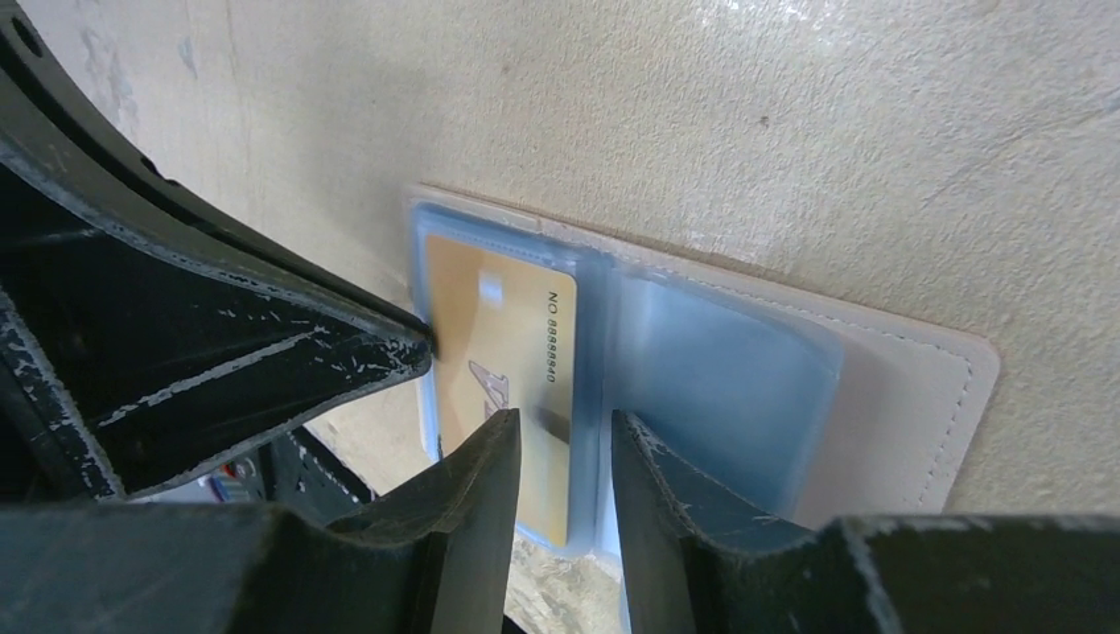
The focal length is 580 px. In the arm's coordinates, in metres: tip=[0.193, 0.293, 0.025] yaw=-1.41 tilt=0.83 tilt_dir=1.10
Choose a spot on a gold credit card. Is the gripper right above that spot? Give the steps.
Gold credit card: pixel (503, 300)
Spot straight below the gripper: (570, 422)
Gap right in the picture ≈ -0.023 m
Gap up in the picture ≈ 0.029 m
Picture right, in the arm's axes = (cos(yaw), sin(yaw)) = (cos(-1.41), sin(-1.41)) = (0.160, -0.987)
Picture up, in the arm's axes = (-sin(yaw), cos(yaw)) = (0.987, 0.160)
Move = gap right × picture right + gap up × picture up = -0.023 × (0.160, -0.987) + 0.029 × (0.987, 0.160) = (0.025, 0.027) m
New position = tip + move = (0.193, 0.293) + (0.025, 0.027) = (0.218, 0.320) m
Distance to move = √(0.025² + 0.027²) = 0.037 m
Lined up (within 0.02 m)? 0.037 ≥ 0.02, so no
